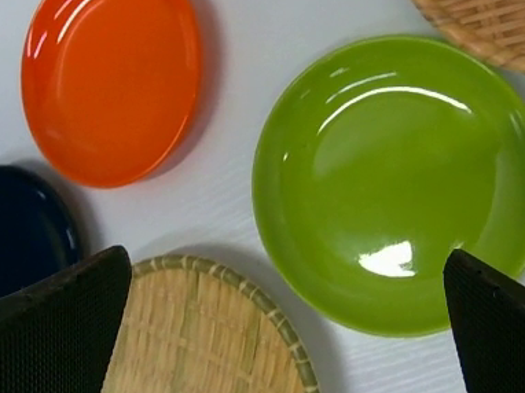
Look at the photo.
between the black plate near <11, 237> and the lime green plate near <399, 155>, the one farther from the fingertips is the black plate.
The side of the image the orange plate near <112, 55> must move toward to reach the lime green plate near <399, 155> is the right.
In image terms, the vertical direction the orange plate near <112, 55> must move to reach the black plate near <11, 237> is down.
